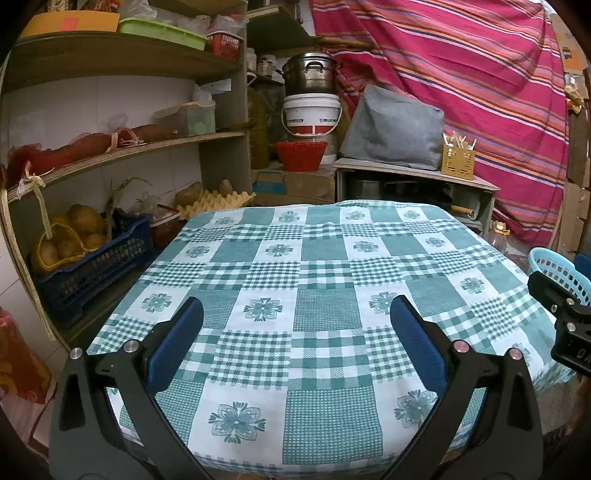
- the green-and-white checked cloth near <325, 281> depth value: 32 centimeters
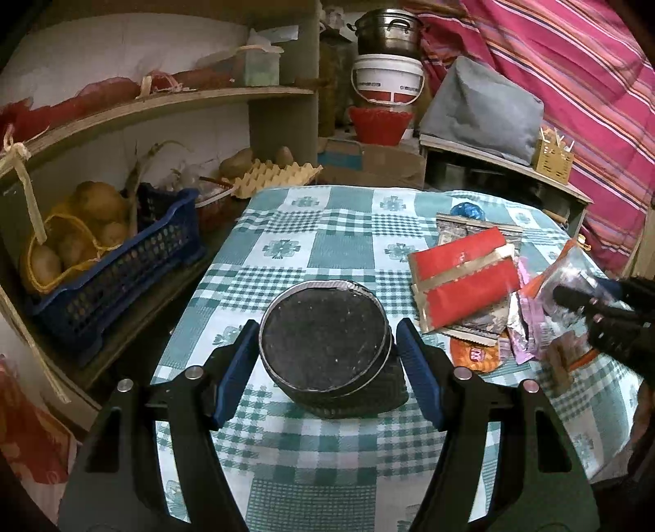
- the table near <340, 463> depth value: 13 centimeters
